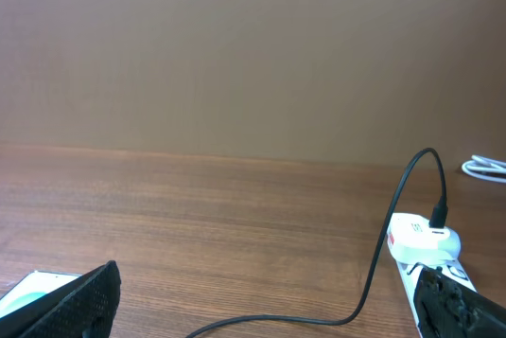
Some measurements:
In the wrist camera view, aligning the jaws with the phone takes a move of 9.6 inches to the left and 6.8 inches down.
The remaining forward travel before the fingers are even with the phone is 6.7 inches.
